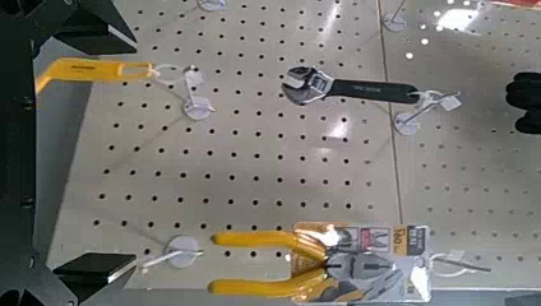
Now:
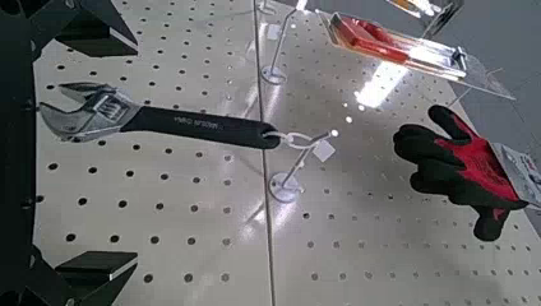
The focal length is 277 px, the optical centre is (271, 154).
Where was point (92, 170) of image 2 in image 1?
[279, 114]
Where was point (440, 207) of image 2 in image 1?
[538, 140]
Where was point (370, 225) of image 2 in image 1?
[472, 153]
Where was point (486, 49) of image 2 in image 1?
out of view
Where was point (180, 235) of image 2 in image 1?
[340, 157]
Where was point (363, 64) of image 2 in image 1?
out of view
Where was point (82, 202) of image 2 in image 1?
[279, 135]
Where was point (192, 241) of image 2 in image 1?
[346, 161]
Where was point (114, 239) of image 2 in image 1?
[301, 158]
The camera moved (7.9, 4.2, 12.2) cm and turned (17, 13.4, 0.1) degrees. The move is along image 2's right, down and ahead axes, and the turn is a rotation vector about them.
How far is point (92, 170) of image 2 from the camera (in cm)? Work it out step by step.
Match in image 1: (279, 114)
Lens distortion: small
Corrected for the turn = (279, 114) rotated by (-17, -13.4, -0.1) degrees = (213, 197)
Parallax in x = 213 - 92 = 121 px
Pixels from centre = 213 - 271 = -58 px
Depth = (focal length * move right - pixels from centre * move ahead) / parallax = (277 * 7.9 - (-58) * 12.2) / 121 = (2188.3 - (-707.6)) / 121 = 2895.9 / 121 = 23.9 cm
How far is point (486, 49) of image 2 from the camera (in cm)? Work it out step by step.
Match in image 1: out of view, so can't triangulate
Depth: about 135.0 cm
